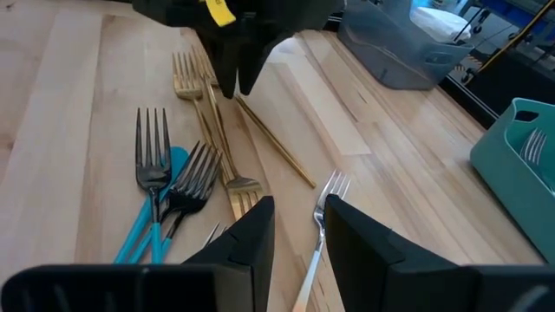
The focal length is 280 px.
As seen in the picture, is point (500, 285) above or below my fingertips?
Below
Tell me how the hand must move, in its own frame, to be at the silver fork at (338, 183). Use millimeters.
Right: 49mm, down: 62mm, forward: 147mm
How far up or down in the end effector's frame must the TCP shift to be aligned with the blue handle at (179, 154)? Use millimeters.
Down: 25mm
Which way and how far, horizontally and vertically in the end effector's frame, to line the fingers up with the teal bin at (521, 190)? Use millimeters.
Right: 244mm, down: 78mm
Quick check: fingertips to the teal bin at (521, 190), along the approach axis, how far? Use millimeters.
163mm
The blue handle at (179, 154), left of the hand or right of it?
Left
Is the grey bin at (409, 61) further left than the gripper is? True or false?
False
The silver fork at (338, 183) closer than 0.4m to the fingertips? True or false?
True
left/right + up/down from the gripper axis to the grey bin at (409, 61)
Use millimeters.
Right: 182mm, up: 44mm
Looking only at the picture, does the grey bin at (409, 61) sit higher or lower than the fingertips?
Higher
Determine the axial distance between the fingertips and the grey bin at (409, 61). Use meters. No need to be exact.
0.33m
